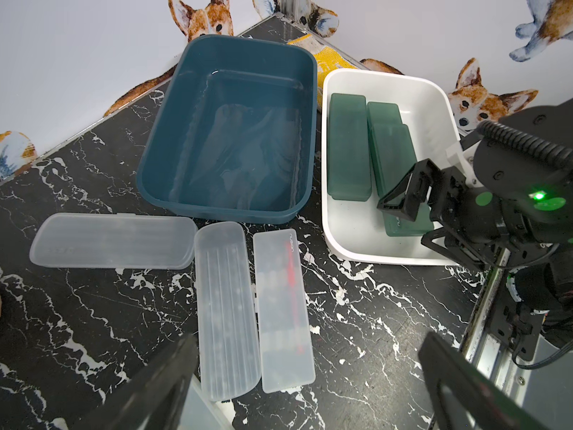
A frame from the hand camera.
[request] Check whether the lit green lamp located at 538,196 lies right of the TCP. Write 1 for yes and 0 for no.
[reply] 1
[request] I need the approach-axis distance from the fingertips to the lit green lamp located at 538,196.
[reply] 6.7 centimeters.
